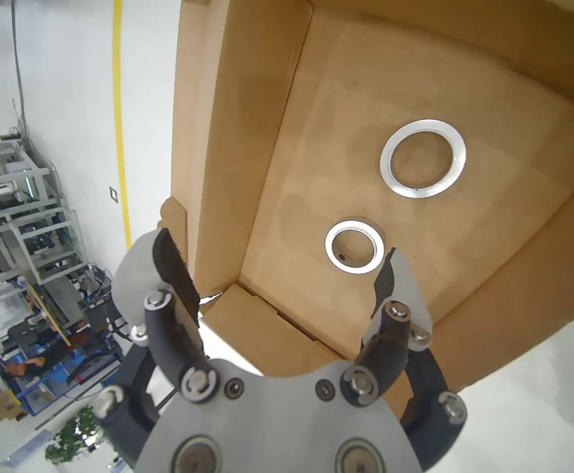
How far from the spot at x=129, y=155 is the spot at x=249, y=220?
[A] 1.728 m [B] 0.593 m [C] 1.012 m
[A]
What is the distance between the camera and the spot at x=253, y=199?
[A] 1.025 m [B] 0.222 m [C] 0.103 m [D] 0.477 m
[B]
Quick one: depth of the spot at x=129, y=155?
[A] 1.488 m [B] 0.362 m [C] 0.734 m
[A]
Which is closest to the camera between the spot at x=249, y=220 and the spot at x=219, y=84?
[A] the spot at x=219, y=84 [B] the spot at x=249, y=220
[A]
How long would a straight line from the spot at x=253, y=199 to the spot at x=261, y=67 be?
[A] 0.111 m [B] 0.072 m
[A]
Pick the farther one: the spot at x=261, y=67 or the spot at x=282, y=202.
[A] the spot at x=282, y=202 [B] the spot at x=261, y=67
[A]
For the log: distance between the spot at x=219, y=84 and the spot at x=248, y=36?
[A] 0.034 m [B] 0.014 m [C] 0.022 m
[A]
